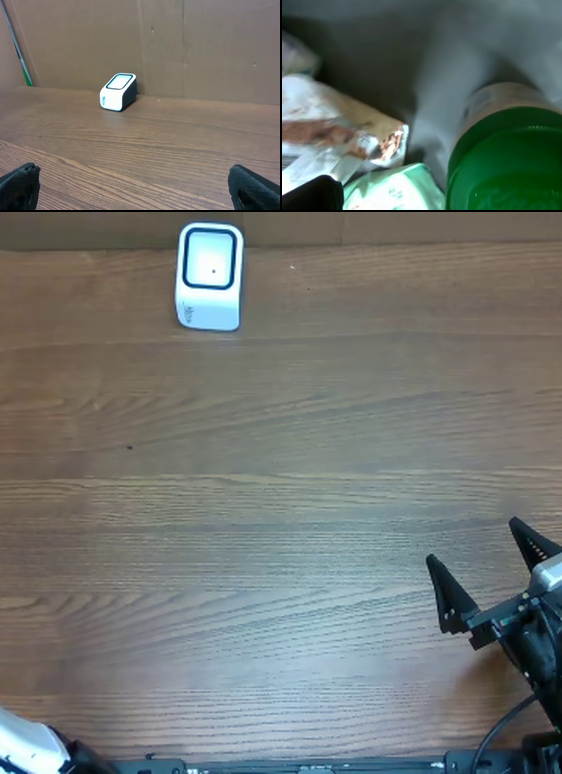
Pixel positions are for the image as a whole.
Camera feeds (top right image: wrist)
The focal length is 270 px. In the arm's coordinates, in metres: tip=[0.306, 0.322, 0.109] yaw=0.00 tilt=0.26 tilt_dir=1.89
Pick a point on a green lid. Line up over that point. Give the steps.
Green lid: at (526, 171)
Spot straight below the gripper: (458, 191)
Error right in the picture ~ 0.022 m
Error up in the picture ~ 0.012 m
Picture right, in the arm's axes = (cos(yaw), sin(yaw)) = (cos(0.00), sin(0.00)) = (1.000, 0.000)
Picture up, in the arm's axes = (-sin(yaw), cos(yaw)) = (0.000, 1.000)
Move = error right * picture right + error up * picture up = 0.022 * (1.000, 0.000) + 0.012 * (0.000, 1.000) = (0.022, 0.012) m
Target = tip + move = (0.306, 0.322) + (0.022, 0.012) = (0.328, 0.334) m
Length of the move = sqrt(0.022**2 + 0.012**2) = 0.025 m
Already lined up (within 0.02 m)? 0.025 >= 0.02, so no
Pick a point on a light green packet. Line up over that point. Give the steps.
Light green packet: at (395, 203)
Spot straight below the gripper: (458, 191)
Error right in the picture ~ -0.047 m
Error up in the picture ~ -0.051 m
Picture right, in the arm's axes = (cos(yaw), sin(yaw)) = (cos(0.00), sin(0.00)) = (1.000, 0.000)
Picture up, in the arm's axes = (-sin(yaw), cos(yaw)) = (0.000, 1.000)
Move = error right * picture right + error up * picture up = -0.047 * (1.000, 0.000) + (-0.051) * (0.000, 1.000) = (-0.047, -0.051) m
Target = tip + move = (0.306, 0.322) + (-0.047, -0.051) = (0.259, 0.271) m
Length of the move = sqrt((-0.047)**2 + (-0.051)**2) = 0.069 m
Already lined up (within 0.02 m)? 0.069 >= 0.02, so no
